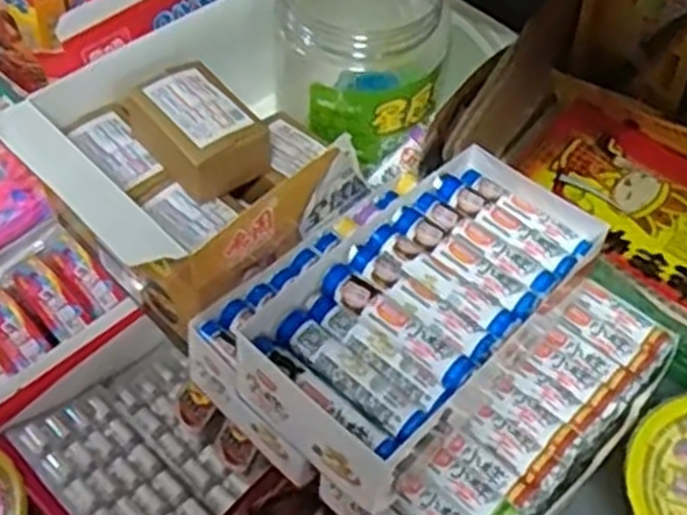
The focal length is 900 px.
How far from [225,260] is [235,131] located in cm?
6.8

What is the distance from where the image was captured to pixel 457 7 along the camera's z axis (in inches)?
20.29

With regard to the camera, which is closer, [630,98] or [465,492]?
[465,492]

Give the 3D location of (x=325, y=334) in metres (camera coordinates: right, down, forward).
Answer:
(-0.008, 0.032, 0.389)

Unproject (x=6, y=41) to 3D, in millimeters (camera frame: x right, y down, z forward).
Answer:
(-210, -134, 544)

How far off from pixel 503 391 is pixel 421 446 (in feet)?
0.233

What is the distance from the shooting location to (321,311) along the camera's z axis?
0.401 metres

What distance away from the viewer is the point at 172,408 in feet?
1.922

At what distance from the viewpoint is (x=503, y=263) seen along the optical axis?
411mm

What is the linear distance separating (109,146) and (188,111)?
0.178 feet

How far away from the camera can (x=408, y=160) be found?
51.3cm

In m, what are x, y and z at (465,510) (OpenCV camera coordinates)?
(0.050, 0.102, 0.379)

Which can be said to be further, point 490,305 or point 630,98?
point 630,98

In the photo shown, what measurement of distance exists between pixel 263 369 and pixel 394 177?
184mm

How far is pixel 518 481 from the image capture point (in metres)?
0.390

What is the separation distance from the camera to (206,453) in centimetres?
56.8

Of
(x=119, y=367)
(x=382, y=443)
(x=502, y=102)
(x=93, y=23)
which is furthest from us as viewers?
(x=119, y=367)

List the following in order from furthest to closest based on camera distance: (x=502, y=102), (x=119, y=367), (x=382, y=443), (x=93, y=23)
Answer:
(x=119, y=367), (x=502, y=102), (x=93, y=23), (x=382, y=443)

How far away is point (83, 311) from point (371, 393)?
31.0 centimetres

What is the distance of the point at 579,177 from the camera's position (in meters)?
0.533

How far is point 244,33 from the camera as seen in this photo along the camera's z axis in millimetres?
544

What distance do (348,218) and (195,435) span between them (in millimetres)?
179
